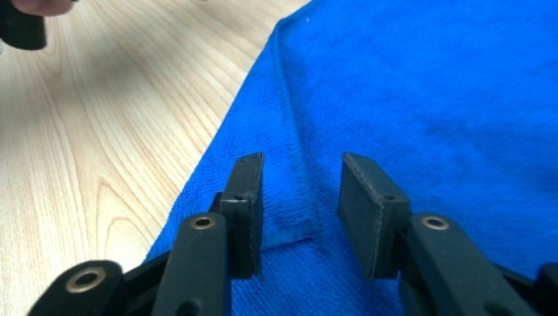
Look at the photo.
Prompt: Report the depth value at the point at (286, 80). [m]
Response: about 0.172 m

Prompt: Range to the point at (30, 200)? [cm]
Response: about 17.1 cm

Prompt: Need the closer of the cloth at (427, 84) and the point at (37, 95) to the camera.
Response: the cloth at (427, 84)

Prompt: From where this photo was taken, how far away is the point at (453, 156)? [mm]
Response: about 125 mm

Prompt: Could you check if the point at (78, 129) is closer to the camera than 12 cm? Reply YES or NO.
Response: NO

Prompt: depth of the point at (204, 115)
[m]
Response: about 0.178 m

